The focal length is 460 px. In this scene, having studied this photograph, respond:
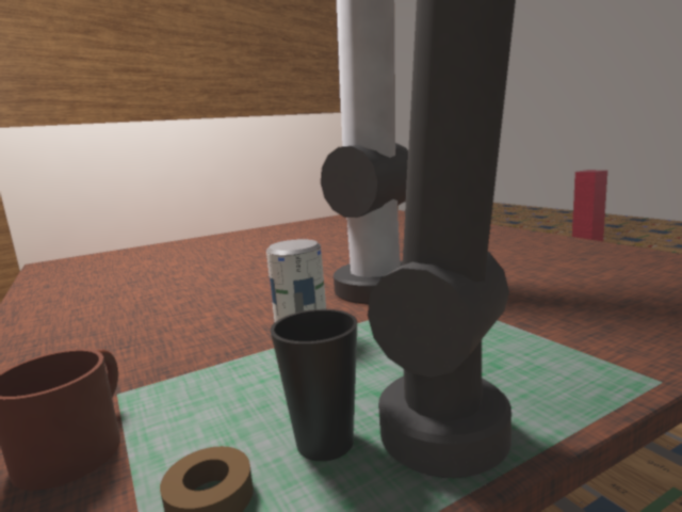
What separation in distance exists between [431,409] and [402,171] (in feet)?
1.37

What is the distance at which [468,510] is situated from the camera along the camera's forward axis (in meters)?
0.30

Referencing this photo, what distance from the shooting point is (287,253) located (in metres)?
0.53

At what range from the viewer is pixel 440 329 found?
30.3cm

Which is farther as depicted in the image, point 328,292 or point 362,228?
point 328,292

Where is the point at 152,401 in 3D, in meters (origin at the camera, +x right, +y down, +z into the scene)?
(-0.189, 0.146, 0.461)

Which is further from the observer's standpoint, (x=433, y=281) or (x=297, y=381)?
(x=297, y=381)

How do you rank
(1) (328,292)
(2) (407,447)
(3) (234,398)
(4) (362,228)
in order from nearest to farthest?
(2) (407,447), (3) (234,398), (4) (362,228), (1) (328,292)

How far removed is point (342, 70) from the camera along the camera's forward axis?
2.127 ft

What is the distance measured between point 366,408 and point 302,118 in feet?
3.84

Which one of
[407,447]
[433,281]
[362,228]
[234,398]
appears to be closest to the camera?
[433,281]

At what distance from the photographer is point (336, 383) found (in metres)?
0.34

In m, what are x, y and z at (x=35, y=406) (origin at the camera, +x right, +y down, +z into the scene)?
(-0.222, 0.110, 0.334)

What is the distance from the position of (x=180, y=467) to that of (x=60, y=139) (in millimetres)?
1093

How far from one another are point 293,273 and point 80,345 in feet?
1.06

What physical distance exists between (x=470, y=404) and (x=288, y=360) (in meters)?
0.14

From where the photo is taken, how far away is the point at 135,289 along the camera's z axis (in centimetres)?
85.8

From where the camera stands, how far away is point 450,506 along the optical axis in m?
0.30

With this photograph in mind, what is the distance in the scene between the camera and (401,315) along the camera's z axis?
0.32 meters

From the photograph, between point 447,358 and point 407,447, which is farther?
point 407,447

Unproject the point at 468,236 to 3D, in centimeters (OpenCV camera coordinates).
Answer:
(8.3, -1.3, 30.1)

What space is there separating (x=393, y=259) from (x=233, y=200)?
2.629 feet

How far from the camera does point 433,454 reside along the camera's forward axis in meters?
0.32
